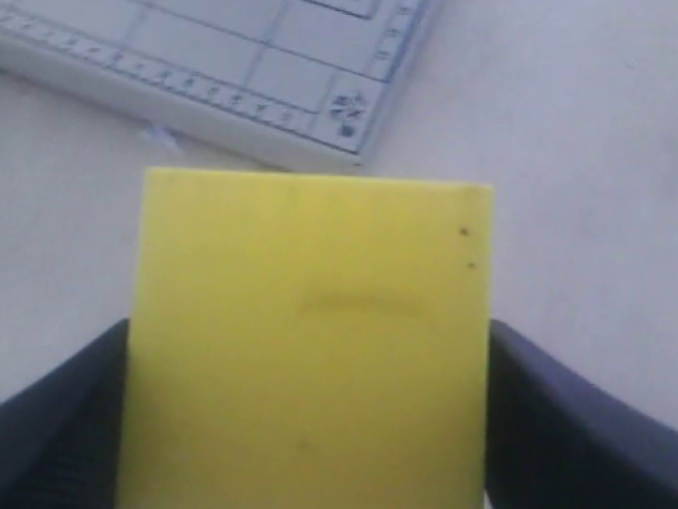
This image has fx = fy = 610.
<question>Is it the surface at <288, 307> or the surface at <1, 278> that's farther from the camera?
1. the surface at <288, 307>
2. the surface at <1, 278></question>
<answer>2</answer>
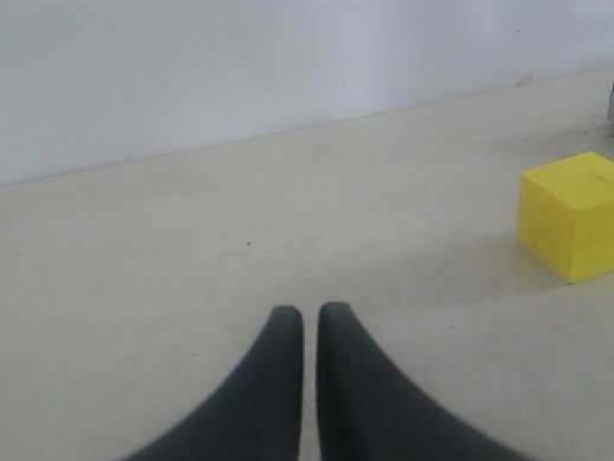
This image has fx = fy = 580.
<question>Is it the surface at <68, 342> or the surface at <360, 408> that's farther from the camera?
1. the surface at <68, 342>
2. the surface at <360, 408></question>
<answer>1</answer>
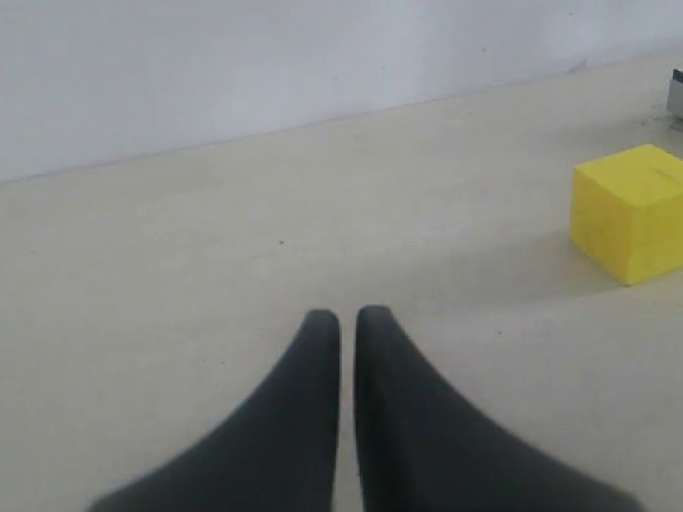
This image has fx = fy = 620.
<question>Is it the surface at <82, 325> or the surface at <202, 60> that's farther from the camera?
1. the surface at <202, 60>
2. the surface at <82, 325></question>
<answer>1</answer>
